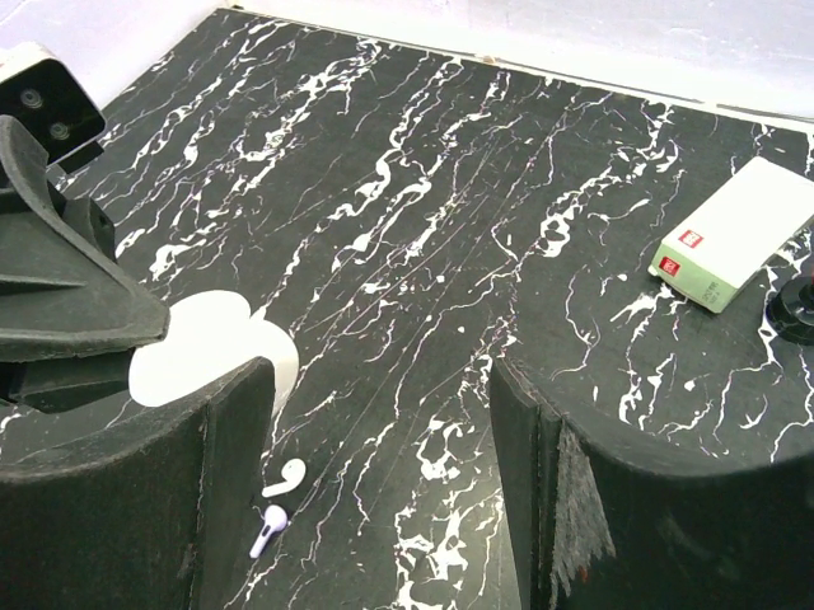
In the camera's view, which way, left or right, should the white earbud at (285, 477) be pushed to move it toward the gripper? right
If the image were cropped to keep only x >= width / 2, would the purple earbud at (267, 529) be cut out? yes
